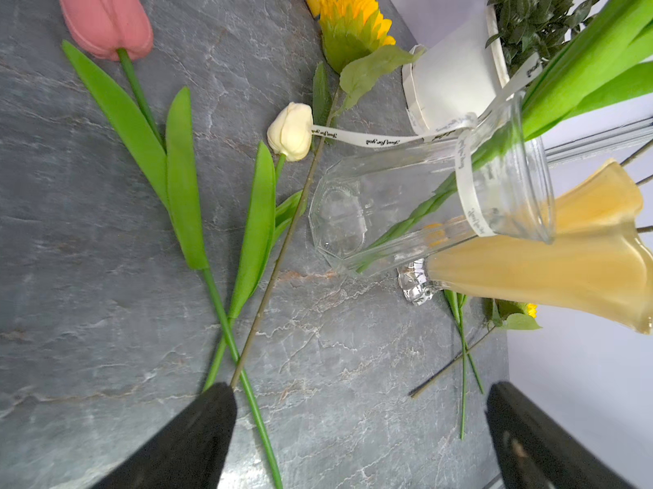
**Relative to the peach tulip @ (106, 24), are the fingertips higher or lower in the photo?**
Lower

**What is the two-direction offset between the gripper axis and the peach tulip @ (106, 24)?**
Left 12.8 centimeters; up 11.7 centimeters

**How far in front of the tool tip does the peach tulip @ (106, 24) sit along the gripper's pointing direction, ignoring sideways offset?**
11.1 centimeters

